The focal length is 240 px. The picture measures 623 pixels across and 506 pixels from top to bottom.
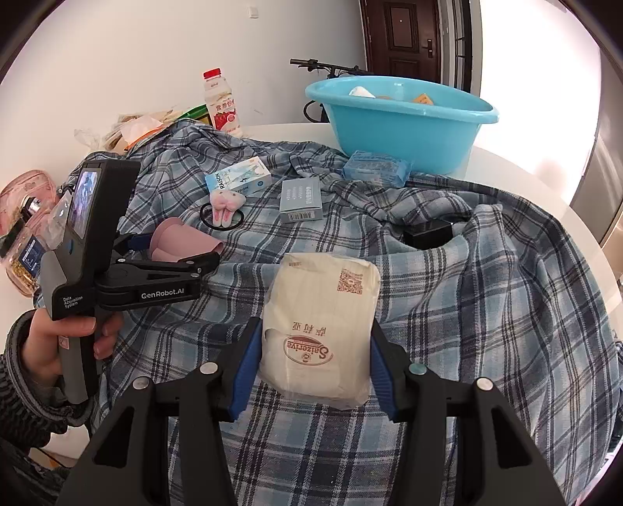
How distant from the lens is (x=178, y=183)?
328 millimetres

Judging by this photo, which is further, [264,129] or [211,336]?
[264,129]

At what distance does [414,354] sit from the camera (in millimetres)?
157

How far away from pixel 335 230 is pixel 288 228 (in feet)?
0.172

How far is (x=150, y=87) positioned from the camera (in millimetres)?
570

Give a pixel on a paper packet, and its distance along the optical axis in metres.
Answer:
(321, 326), 0.109 metres

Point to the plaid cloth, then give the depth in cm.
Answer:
(486, 296), 15.0 cm

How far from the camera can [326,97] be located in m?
0.240

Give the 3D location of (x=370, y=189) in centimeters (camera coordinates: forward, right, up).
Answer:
(26.5, 7.1, 8.4)

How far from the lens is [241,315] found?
0.198m

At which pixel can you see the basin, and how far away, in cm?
[400,117], 21.7 cm

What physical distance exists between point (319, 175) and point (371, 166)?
3.18 inches

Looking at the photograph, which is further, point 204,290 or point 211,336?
point 204,290

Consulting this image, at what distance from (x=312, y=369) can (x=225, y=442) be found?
107 mm

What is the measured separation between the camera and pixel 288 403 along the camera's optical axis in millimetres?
148

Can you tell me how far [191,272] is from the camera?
0.177 metres

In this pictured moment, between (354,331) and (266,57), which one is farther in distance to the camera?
(266,57)

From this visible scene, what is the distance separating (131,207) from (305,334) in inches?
14.66

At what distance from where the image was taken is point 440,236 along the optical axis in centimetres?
18.6

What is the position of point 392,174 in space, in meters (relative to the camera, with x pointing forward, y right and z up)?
(0.246, 0.092, 0.097)
